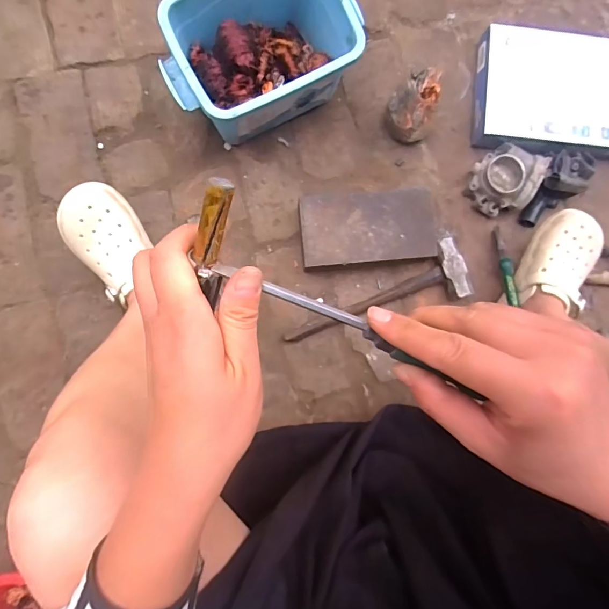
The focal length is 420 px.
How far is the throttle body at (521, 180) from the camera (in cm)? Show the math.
Endpoints: (471, 171), (588, 186)
Real size ≈ 20.7 cm
Size in pixels = √((588 - 471)² + (186 - 171)²) = 118 px
Distance = focal length × real size / size in pixels = 420 × 20.7 / 118 = 73.7 cm
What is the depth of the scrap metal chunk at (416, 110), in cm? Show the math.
Endpoints: (427, 67), (400, 143)
Real size ≈ 13.7 cm
Size in pixels = √((427 - 400)² + (143 - 67)²) = 81 px
Distance = focal length × real size / size in pixels = 420 × 13.7 / 81 = 71.0 cm
